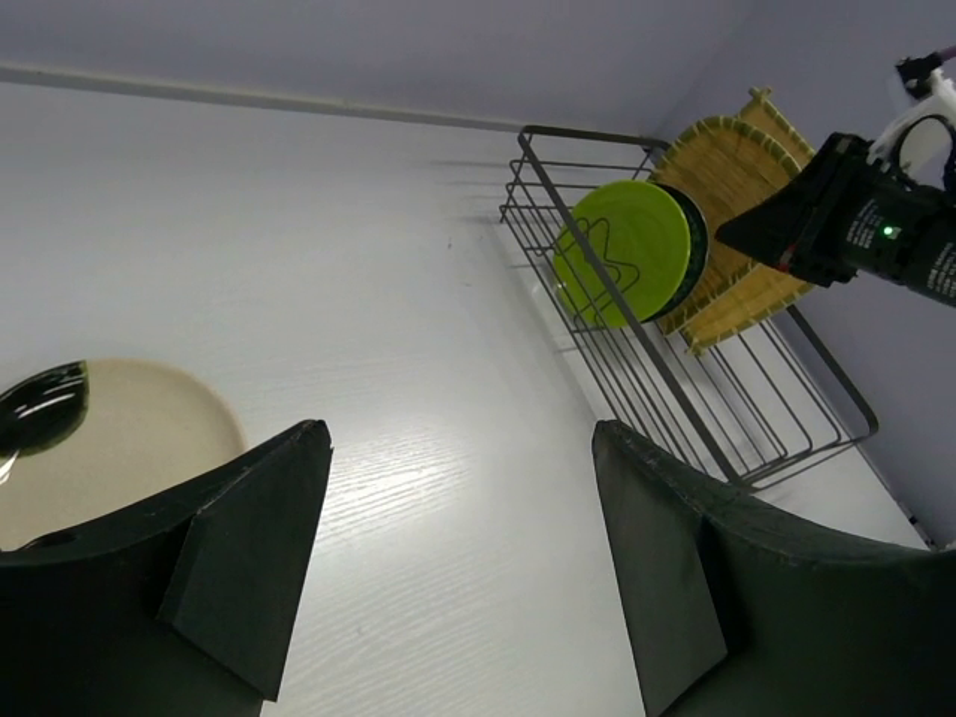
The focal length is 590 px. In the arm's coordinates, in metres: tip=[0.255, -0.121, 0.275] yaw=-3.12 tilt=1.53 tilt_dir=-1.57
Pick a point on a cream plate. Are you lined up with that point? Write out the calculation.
Cream plate: at (135, 448)
Going straight down, the gripper lands at: (286, 635)
Error right in the image ≈ -0.111 m
Error up in the image ≈ 0.097 m
Image right, in the arm's axes = (cos(yaw), sin(yaw)) = (cos(-3.12), sin(-3.12)) = (-1.000, -0.022)
Image up, in the arm's axes = (-sin(yaw), cos(yaw)) = (0.022, -1.000)
Move = error right × image right + error up × image up = -0.111 × (-1.000, -0.022) + 0.097 × (0.022, -1.000) = (0.113, -0.095) m
Goal = tip + move = (0.255, -0.121) + (0.113, -0.095) = (0.368, -0.216) m
Distance to move = √(0.113² + (-0.095)²) = 0.148 m
Lined up (within 0.02 m)? 0.148 ≥ 0.02, so no
